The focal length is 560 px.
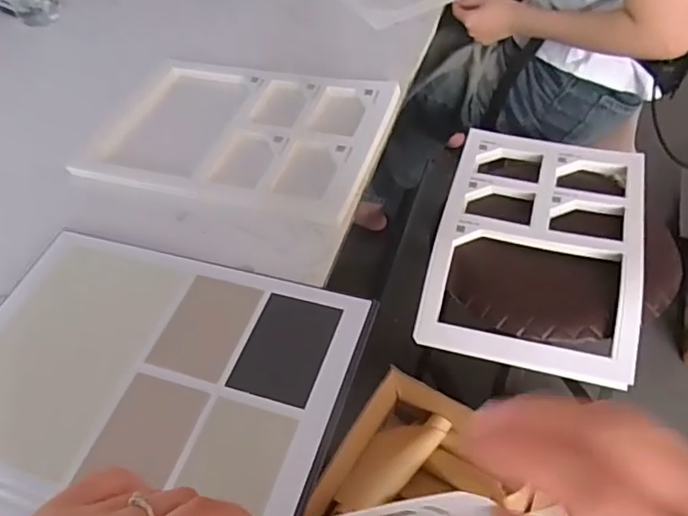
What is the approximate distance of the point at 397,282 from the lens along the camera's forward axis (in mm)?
1276

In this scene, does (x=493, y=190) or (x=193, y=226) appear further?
(x=493, y=190)

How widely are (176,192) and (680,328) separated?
1.20m

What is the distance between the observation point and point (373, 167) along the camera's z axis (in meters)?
0.70

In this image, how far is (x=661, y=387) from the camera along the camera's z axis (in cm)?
128.2

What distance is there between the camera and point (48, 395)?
1.751 ft

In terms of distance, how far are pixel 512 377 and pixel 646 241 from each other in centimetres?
26.2

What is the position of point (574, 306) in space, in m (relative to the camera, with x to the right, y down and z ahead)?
(0.290, 0.061, 0.699)

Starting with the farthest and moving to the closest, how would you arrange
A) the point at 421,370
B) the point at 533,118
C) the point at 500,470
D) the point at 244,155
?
the point at 421,370 > the point at 533,118 > the point at 244,155 > the point at 500,470

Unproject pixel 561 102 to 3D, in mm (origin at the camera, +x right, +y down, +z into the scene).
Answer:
(358, -257, 915)

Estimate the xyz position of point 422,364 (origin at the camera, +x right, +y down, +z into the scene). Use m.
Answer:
(0.172, 0.232, 1.215)

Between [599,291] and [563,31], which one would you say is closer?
[599,291]

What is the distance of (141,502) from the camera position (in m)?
0.23

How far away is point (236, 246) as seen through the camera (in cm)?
65.2

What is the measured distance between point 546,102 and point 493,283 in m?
0.38

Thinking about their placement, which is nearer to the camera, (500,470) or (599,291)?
(500,470)

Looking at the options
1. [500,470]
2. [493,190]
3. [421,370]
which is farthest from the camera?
[421,370]

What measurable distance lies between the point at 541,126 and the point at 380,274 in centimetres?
52.7

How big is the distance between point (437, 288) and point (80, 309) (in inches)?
17.09

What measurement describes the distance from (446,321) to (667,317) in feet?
2.86

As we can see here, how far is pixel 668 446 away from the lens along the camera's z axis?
19.4cm

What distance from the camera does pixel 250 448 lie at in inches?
19.05

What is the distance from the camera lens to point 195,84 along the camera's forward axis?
31.85 inches
